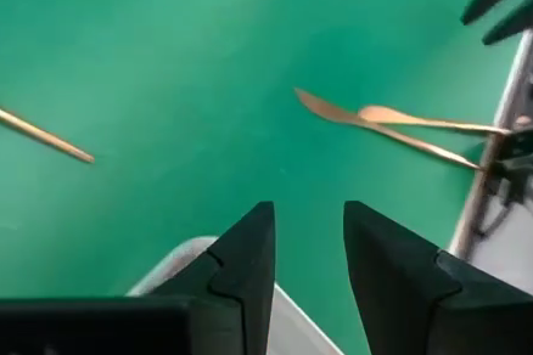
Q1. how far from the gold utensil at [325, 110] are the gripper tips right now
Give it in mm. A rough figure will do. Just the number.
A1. 238

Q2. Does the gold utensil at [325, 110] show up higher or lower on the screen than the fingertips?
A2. higher

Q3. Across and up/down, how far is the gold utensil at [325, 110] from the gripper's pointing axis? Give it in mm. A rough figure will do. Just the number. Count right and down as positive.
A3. [33, 27]

